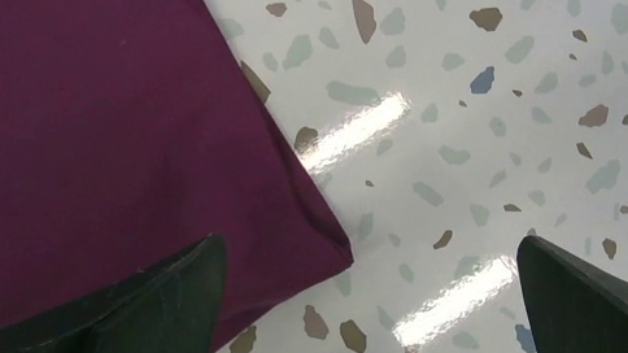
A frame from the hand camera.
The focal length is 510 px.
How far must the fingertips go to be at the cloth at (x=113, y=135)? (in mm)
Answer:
196 millimeters
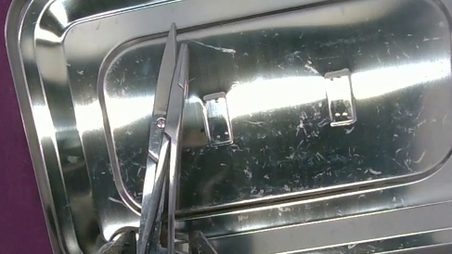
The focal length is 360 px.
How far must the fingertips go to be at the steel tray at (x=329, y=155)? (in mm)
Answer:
92 millimeters
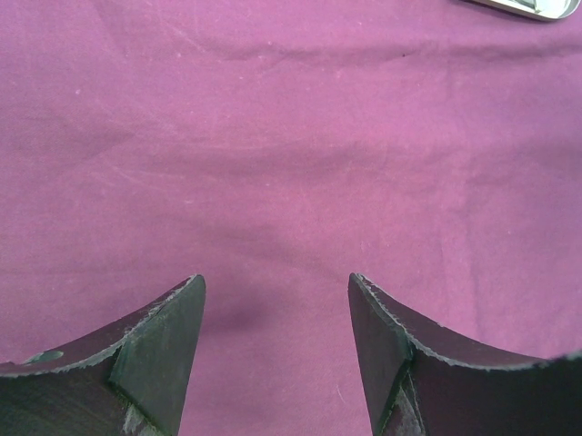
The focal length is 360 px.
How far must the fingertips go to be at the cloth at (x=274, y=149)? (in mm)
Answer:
91 millimeters
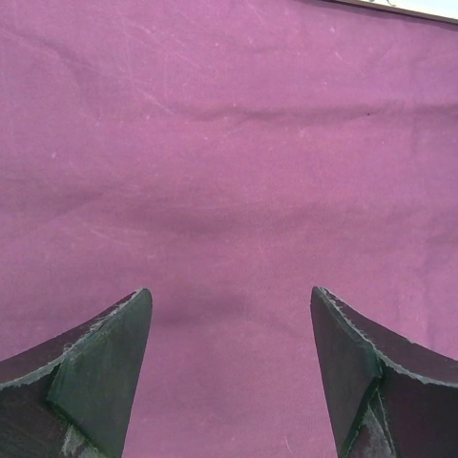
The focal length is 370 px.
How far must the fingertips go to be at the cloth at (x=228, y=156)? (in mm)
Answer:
106 millimeters
